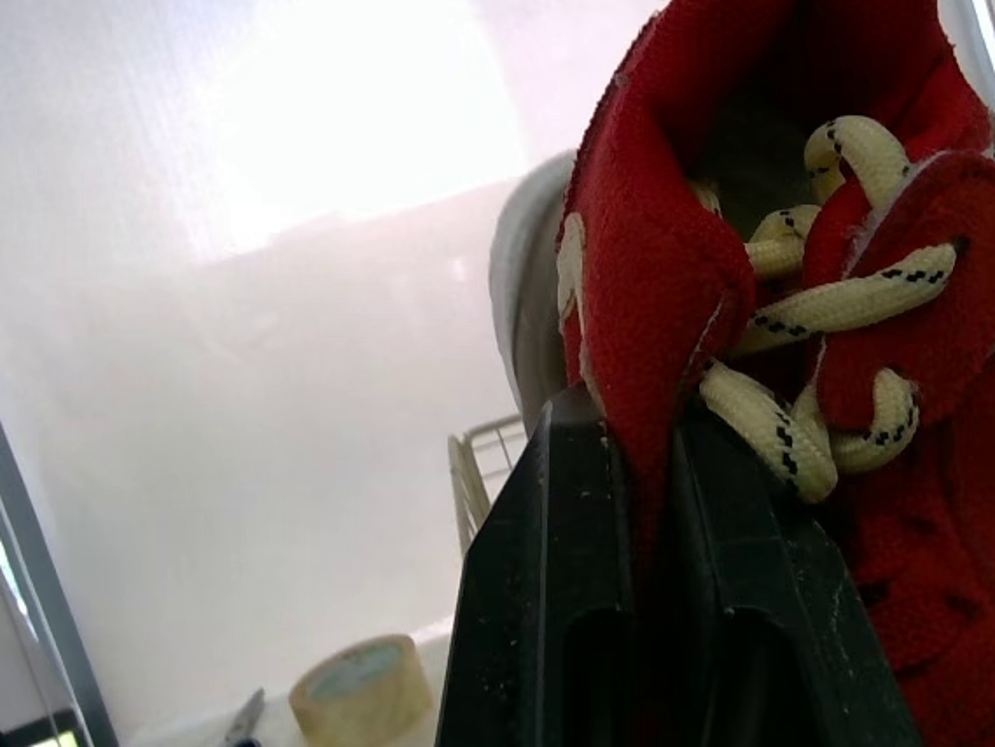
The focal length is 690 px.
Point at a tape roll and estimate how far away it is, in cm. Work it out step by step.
Pixel: (362, 695)
Endpoints: (299, 727), (422, 672)
Span in the image = sqrt((422 - 299)^2 + (727 - 672)^2) = 135 px
True span: about 10.0 cm
Depth = focal length * true span / span in the image = 690 * 10.0 / 135 = 51.1 cm
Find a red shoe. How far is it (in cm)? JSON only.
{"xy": [896, 328], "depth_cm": 8.0}
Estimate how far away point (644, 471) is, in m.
0.074
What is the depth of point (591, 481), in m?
0.068
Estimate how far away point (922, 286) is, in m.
0.078
